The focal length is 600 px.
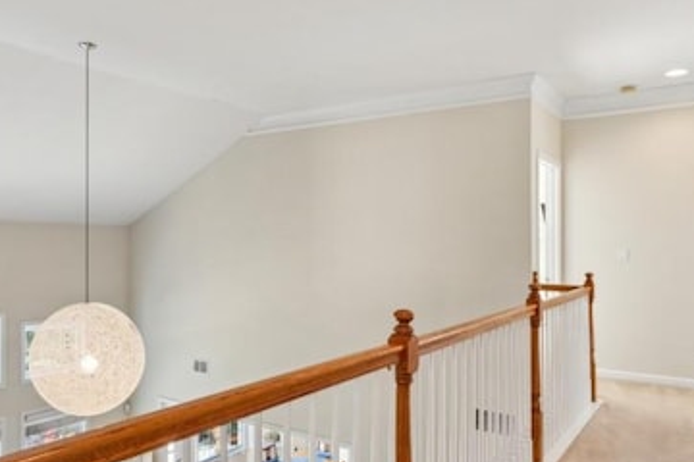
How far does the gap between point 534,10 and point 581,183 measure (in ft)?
8.96

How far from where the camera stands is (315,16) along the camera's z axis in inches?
130

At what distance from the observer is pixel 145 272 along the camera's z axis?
22.7 feet

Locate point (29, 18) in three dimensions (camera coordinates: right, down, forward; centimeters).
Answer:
(-174, -117, 317)

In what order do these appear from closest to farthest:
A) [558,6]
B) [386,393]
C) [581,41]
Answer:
[386,393]
[558,6]
[581,41]

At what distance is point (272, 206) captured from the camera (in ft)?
19.2

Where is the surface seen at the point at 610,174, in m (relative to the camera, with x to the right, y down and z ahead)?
(2.32, -0.50, 5.60)

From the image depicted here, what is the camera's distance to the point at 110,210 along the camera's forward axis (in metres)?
6.50

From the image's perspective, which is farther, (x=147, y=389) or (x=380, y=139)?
(x=147, y=389)

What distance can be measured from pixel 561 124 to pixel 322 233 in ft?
7.95

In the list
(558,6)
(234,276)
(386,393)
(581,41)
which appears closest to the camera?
(386,393)

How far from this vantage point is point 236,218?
6132 millimetres

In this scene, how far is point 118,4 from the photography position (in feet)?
9.98

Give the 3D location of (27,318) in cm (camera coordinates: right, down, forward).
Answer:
(-336, 92, 597)

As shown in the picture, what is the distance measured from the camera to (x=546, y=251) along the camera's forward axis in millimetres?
5406

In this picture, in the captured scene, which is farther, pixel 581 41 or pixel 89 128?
pixel 89 128

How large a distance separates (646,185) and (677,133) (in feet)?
1.57

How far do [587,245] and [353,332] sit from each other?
2307 mm

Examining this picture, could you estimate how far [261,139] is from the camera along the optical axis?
5.95 m

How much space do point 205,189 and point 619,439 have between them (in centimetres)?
444

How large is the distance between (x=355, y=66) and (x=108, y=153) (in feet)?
8.33

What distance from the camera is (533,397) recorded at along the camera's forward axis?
11.2 feet
